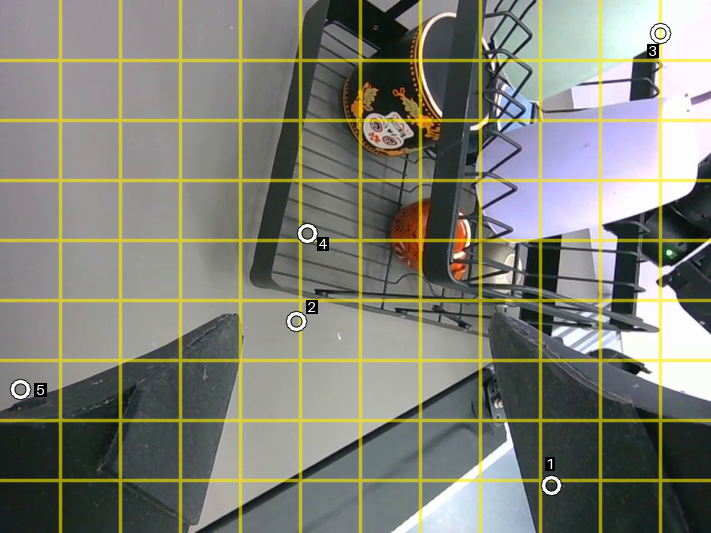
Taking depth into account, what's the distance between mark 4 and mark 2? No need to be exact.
Mark 2 lies at a distance from mark 4 of about 3 inches.

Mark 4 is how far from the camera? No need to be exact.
Along the camera's viewing axis, mark 4 is 17 inches out.

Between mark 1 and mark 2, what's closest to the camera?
Depth-wise, of mark 1 and mark 2, the nearer is mark 1.

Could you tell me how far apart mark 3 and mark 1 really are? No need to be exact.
Taking depth into account, mark 3 and mark 1 are 11 inches apart.

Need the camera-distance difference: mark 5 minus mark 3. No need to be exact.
Along the optical axis, mark 5 is offset behind mark 3 by 2 inches.

